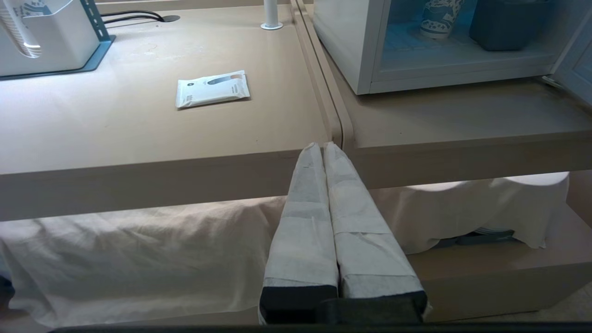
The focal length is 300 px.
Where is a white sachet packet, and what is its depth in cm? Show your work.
Position in the image: (218, 88)
Edges: (177, 94), (246, 84)
Size in pixels = sqrt((246 - 177)**2 + (94 - 84)**2) = 70 px
Physical size ~ 12.3 cm
Depth = focal length * physical size / size in pixels = 300 * 12.3 / 70 = 52.7 cm
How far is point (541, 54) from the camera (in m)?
0.506
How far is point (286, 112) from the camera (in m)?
0.484
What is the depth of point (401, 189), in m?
0.719
